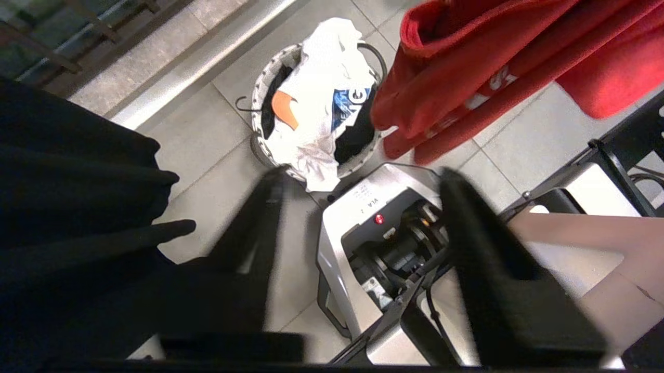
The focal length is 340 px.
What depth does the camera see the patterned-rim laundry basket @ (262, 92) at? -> 91.4 cm
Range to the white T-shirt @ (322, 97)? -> 90.3 cm
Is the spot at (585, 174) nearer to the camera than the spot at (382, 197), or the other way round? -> the spot at (585, 174)
